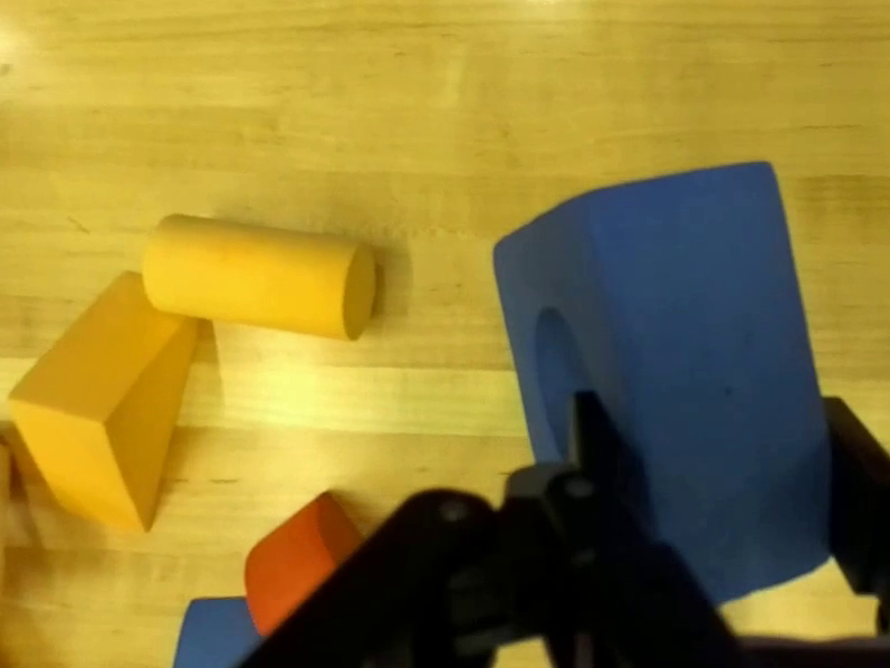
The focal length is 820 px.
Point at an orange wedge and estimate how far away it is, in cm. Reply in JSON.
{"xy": [105, 397], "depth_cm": 29.1}
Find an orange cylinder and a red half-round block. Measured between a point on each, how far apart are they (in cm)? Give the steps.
Orange cylinder: at (256, 277), depth ≈ 29.2 cm
Red half-round block: at (295, 559), depth ≈ 30.1 cm
Gap across the image ≈ 10.3 cm
Depth gap = 30.1 - 29.2 = 0.9 cm
Total distance = √(gap across the image² + depth gap²) = √(10.3² + 0.9²) = 10.3 cm
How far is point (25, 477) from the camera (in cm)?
34.0
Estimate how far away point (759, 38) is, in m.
0.320
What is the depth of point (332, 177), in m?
0.329
